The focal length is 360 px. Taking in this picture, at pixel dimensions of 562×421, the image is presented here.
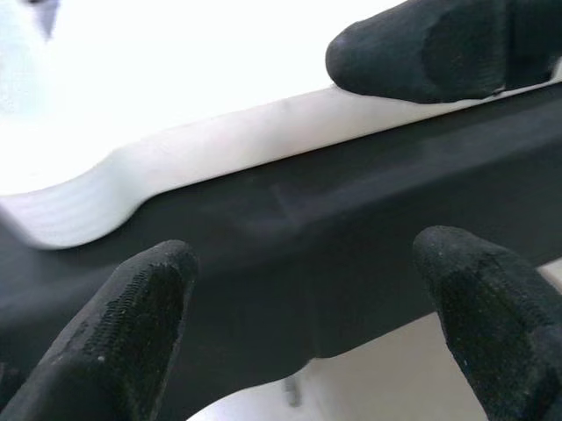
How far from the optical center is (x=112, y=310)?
0.07 meters

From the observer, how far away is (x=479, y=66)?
0.269ft

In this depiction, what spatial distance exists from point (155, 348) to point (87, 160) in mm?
118

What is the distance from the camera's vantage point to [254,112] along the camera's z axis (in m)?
0.18

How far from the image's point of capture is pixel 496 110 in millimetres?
228

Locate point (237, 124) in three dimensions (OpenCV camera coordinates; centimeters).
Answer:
(-2.4, -4.4, 18.5)

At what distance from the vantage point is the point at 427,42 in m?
0.08

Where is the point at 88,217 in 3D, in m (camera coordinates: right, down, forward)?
(-0.089, 0.004, 0.162)

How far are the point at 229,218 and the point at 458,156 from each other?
0.13 meters

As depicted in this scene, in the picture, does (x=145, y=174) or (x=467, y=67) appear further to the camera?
(x=145, y=174)

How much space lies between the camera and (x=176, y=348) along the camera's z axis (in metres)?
0.08

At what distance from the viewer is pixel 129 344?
0.07 metres

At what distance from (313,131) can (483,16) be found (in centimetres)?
13.0

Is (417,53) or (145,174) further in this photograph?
(145,174)

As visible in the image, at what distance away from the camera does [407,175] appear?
190 millimetres

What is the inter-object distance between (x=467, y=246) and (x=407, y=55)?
0.05 m

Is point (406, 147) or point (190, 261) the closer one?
point (190, 261)

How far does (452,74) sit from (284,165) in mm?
124

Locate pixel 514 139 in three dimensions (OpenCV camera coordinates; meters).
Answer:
(0.134, -0.041, 0.206)

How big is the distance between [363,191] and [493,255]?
11.2 centimetres

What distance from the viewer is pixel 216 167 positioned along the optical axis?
0.19 m
